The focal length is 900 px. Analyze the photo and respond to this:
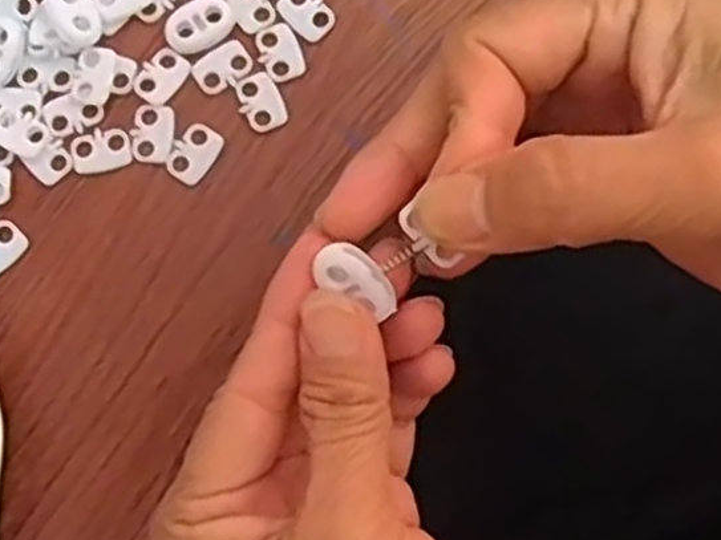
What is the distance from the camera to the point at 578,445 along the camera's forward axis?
420 mm

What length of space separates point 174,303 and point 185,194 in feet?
0.111

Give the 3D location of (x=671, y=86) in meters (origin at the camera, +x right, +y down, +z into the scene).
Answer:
(0.066, -0.040, 0.200)

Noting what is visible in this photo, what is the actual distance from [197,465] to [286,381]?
1.17 inches

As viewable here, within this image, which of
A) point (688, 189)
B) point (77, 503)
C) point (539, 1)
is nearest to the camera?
point (688, 189)

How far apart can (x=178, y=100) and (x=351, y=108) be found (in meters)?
0.055

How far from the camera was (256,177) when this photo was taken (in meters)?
0.278

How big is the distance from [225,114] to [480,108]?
0.101 m

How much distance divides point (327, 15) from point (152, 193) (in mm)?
80

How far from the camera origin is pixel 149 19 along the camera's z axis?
280 millimetres

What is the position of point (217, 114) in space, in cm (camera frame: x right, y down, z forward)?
(-4.5, -4.9, 27.9)

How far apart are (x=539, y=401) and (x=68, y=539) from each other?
23.4cm

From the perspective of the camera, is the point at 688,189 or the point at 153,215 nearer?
the point at 688,189

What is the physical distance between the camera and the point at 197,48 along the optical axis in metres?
0.278

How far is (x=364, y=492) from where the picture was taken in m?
0.204

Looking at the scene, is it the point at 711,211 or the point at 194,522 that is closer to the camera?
the point at 711,211

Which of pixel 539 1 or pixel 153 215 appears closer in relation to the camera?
pixel 539 1

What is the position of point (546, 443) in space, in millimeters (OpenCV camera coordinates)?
(82, 77, 423)

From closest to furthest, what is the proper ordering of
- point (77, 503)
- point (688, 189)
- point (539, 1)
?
point (688, 189) < point (539, 1) < point (77, 503)

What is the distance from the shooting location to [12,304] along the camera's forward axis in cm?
26.7

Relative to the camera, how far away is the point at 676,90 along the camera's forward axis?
0.654 ft

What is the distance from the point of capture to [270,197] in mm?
278

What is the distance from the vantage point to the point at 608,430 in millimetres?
418
